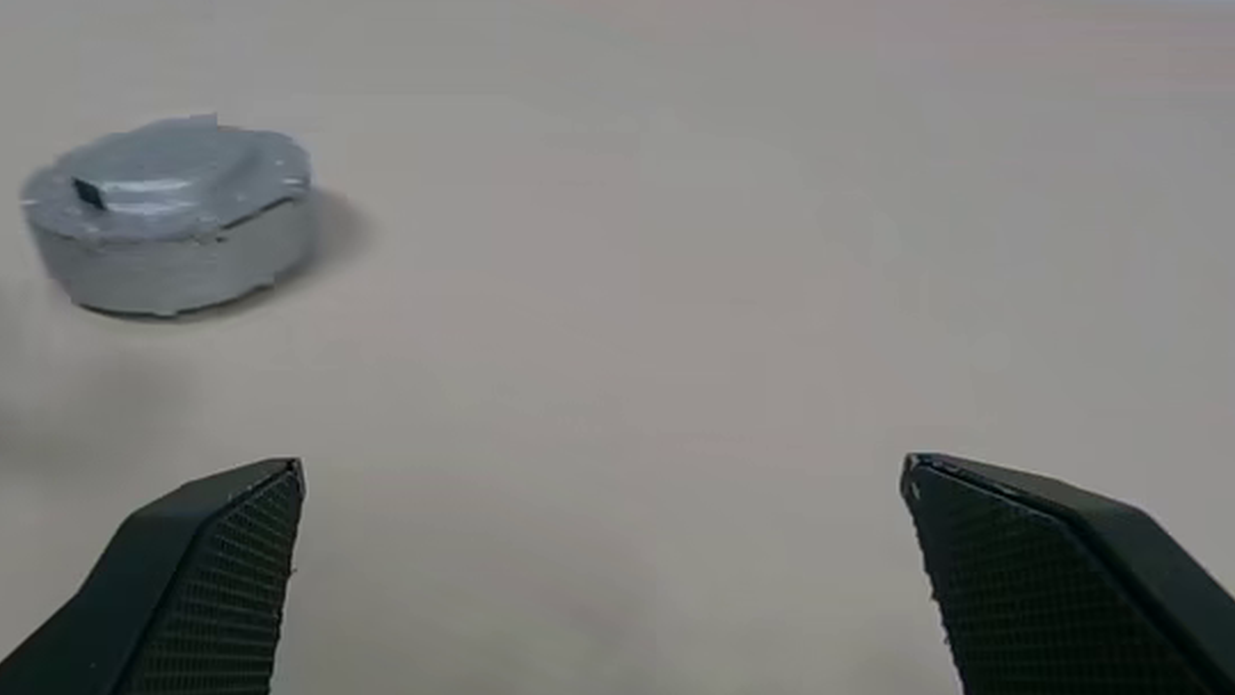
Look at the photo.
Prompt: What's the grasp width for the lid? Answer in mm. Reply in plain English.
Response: 83 mm wide.

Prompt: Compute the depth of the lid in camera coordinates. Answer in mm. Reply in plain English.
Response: 255 mm.

